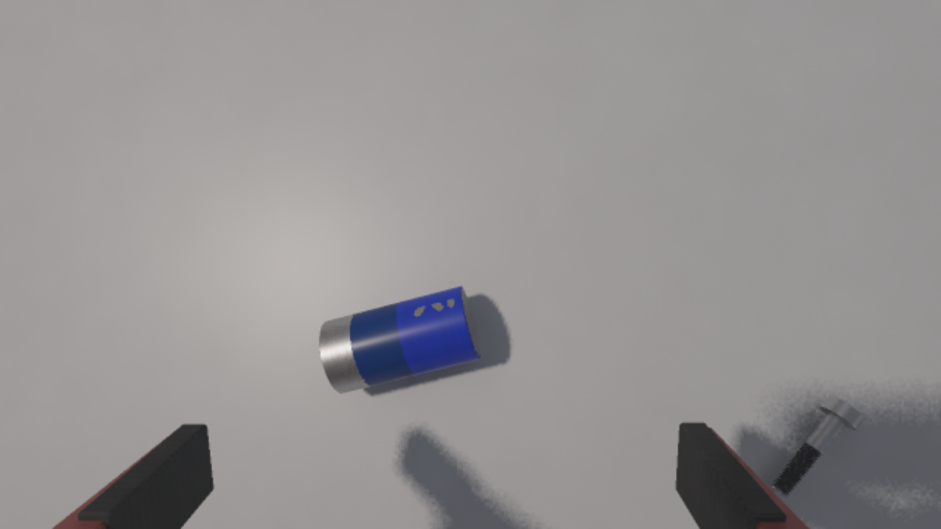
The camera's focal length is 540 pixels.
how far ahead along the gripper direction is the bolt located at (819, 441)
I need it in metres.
0.045 metres.
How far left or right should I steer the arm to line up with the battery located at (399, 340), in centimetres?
Left by 1.7 centimetres.
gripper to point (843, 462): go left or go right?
Right.
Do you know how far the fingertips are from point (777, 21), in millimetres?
196 millimetres.
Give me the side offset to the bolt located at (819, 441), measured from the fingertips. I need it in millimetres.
Right by 117 millimetres.
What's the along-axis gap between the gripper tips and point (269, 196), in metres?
0.098 metres.
